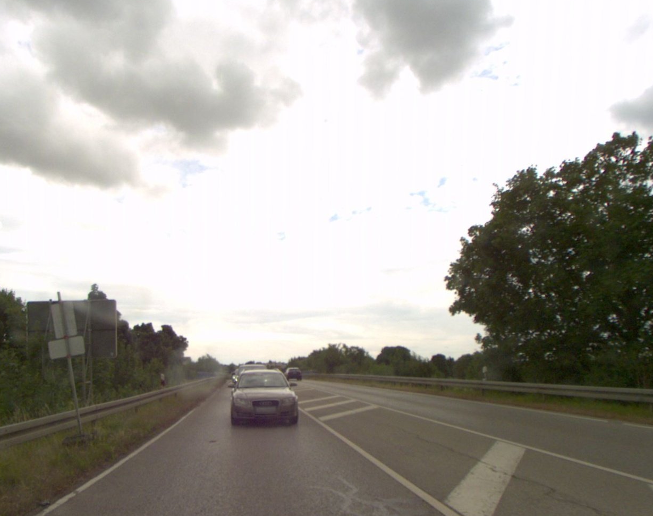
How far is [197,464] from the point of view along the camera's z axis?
741 cm

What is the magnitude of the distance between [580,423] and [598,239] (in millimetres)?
9727

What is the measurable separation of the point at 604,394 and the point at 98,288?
1115 inches

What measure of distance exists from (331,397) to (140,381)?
359 inches

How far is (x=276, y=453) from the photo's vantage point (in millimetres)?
8419

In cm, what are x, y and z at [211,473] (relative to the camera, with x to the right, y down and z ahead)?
(-176, 324, 676)

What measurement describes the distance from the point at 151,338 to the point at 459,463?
49.2 meters

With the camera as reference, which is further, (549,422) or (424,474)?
(549,422)

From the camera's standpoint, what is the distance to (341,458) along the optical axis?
8.04m

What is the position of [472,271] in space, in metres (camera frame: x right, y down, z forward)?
(5.88, 0.76, 22.21)

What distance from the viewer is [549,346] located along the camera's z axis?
21657mm

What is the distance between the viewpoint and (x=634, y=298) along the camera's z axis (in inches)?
850

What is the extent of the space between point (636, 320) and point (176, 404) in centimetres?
1793

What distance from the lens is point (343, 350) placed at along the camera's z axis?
228ft

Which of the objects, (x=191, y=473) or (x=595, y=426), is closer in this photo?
(x=191, y=473)

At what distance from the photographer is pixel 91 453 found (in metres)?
7.24

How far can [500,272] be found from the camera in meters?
21.0

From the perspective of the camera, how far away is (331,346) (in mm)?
67511

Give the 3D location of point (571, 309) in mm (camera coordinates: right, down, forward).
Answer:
(9144, 2170, 20581)

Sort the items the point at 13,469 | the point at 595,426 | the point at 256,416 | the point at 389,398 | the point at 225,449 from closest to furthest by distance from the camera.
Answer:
the point at 13,469 → the point at 225,449 → the point at 256,416 → the point at 595,426 → the point at 389,398

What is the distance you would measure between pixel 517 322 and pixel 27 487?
18.6 metres

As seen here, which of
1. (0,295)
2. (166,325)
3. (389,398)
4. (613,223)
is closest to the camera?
(613,223)

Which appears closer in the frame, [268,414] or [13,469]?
[13,469]
